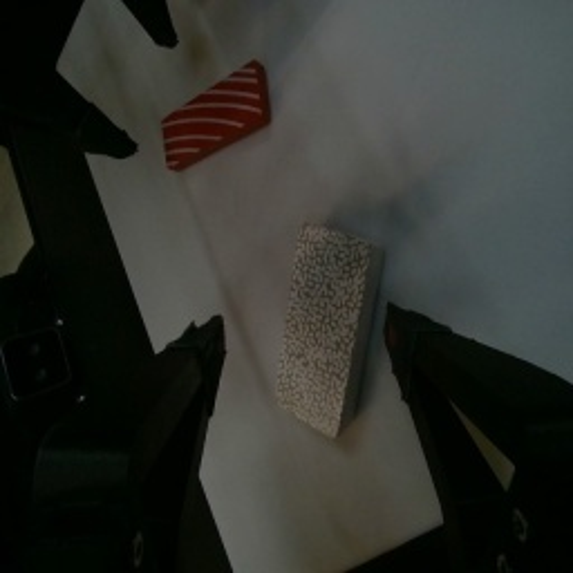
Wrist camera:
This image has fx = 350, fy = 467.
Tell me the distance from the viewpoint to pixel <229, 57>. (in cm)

Depth: 21.6 cm.

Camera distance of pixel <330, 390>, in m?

Its depth is about 0.169 m.

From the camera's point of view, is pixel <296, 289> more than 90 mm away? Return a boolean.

True

